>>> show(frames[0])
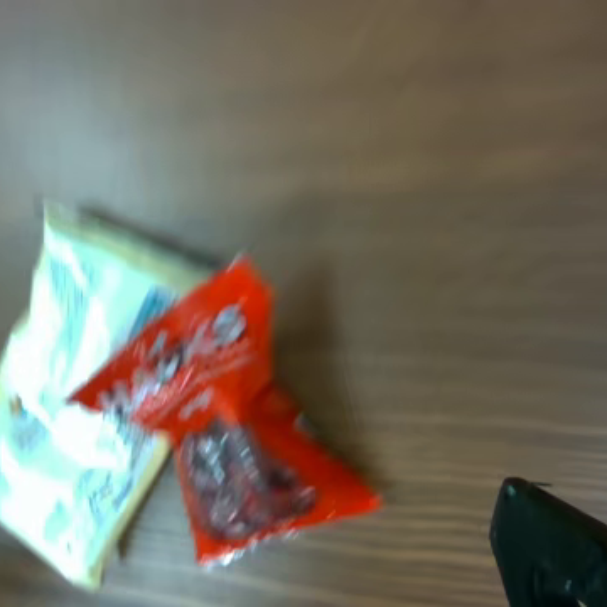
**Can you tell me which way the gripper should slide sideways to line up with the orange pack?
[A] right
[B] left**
B

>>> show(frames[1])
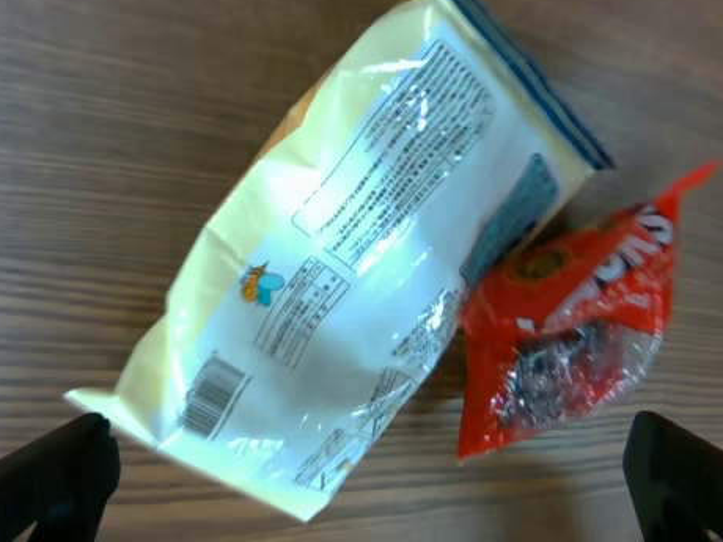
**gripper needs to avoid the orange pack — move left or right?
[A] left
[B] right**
A

